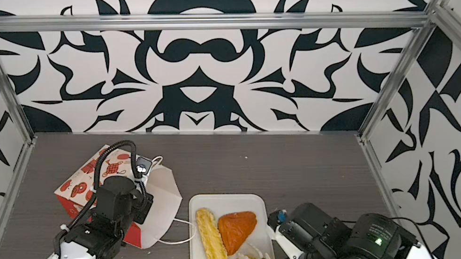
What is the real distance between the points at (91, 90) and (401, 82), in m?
0.96
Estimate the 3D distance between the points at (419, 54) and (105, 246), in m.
1.01
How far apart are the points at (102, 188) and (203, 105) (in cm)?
65.3
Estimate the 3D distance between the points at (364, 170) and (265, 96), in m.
0.41
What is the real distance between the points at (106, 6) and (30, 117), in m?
0.50
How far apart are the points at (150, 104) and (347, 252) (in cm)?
84.4
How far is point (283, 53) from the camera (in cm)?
104.9
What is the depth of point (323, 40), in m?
1.02
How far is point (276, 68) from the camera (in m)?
1.10
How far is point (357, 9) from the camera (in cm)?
94.8
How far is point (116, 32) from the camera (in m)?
0.99
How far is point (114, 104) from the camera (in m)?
1.18
